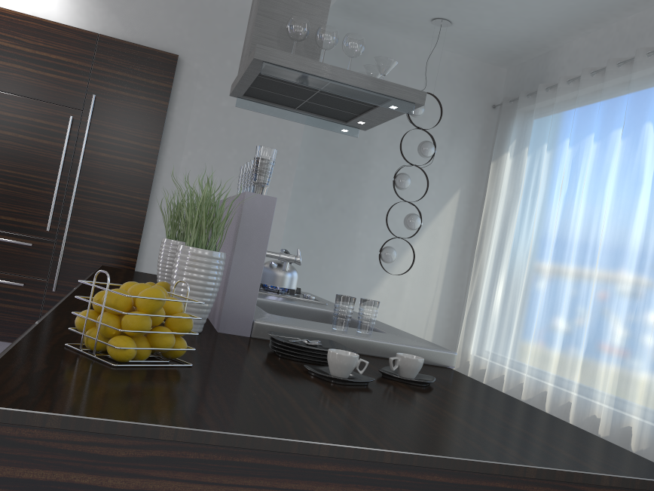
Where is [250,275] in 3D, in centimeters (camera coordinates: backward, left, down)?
(-210, 24, 9)

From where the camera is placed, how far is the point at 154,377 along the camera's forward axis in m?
1.28

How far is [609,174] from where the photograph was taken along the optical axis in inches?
199

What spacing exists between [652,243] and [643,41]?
65.4 inches

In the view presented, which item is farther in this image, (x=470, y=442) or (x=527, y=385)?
(x=527, y=385)

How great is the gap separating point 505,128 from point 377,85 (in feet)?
11.9

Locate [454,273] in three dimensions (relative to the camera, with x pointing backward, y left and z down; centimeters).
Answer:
(-695, -134, 29)

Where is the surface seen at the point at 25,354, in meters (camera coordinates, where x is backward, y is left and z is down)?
(-1.27, 0.56, 0.20)

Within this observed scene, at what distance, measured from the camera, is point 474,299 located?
6.61 meters

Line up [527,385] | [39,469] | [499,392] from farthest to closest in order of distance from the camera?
[527,385]
[499,392]
[39,469]

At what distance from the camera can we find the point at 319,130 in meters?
6.53

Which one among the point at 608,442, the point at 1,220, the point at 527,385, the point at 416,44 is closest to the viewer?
the point at 608,442

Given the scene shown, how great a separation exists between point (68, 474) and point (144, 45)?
4819mm

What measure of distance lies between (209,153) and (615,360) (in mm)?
3412

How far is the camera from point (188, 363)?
4.80ft

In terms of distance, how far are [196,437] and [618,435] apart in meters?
4.15

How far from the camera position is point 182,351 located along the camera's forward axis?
1.45 meters

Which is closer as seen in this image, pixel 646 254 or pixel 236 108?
pixel 646 254

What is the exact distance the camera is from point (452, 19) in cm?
603

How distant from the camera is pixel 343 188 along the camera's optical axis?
661cm

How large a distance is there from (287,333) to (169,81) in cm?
366

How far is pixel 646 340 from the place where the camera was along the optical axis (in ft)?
14.3

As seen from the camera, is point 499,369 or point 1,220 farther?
point 499,369
